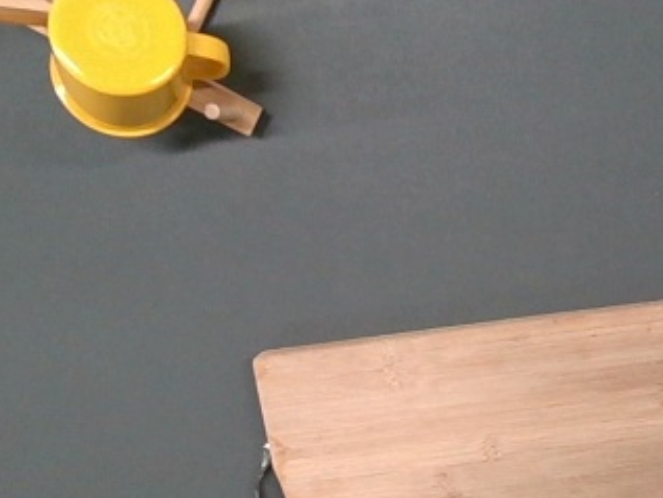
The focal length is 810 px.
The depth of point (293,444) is 21.7 in.
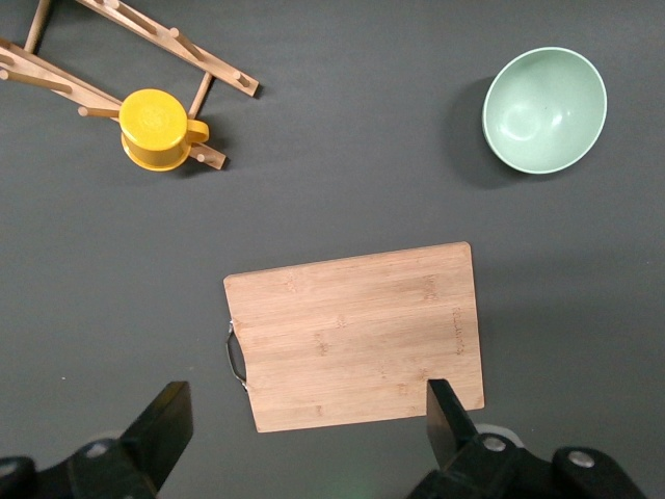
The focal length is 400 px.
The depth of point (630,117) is 19.3 in.
